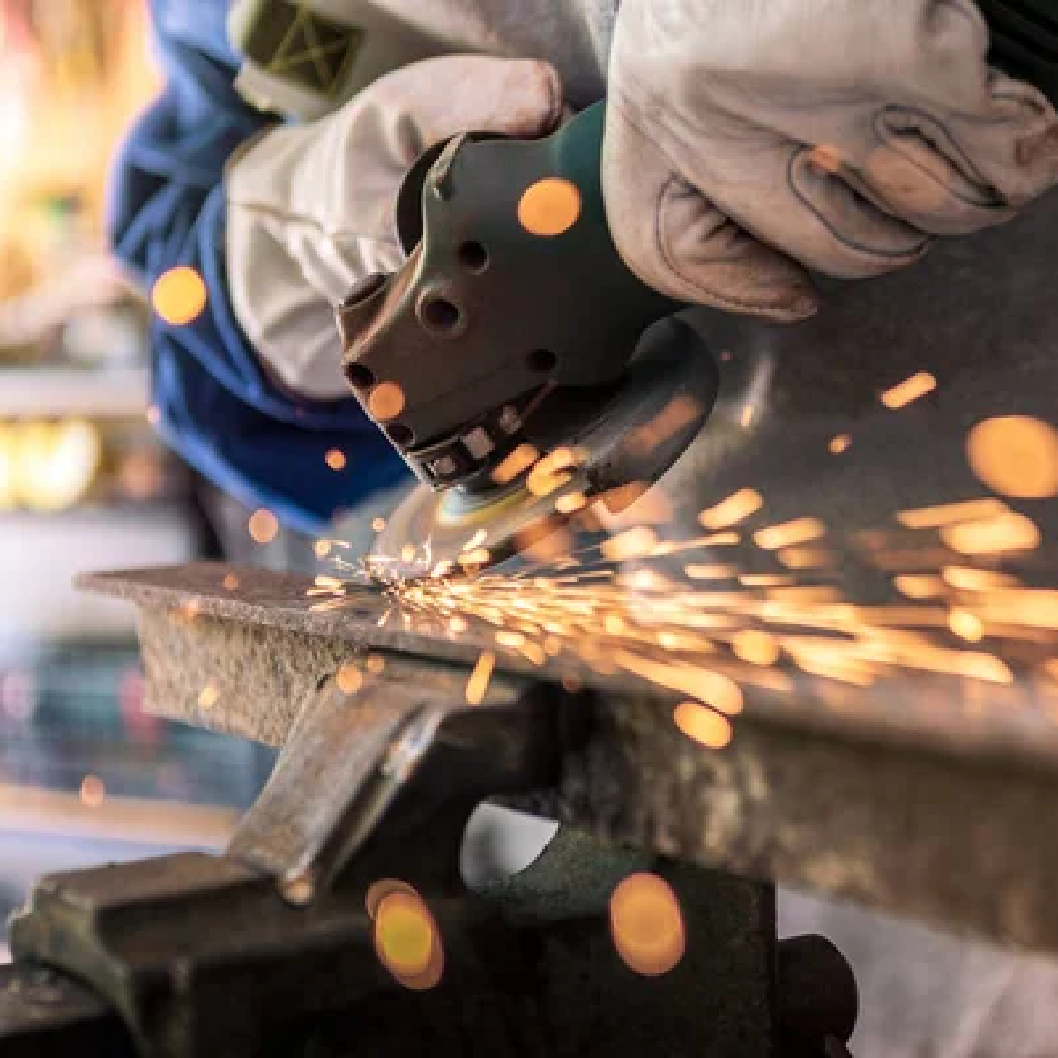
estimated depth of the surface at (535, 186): 0.749 metres
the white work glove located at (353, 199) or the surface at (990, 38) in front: the surface at (990, 38)
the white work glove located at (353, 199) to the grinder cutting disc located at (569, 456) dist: 0.168 metres
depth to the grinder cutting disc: 0.765 metres
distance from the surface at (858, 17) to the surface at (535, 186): 0.141 metres
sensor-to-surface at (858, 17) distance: 0.648 metres
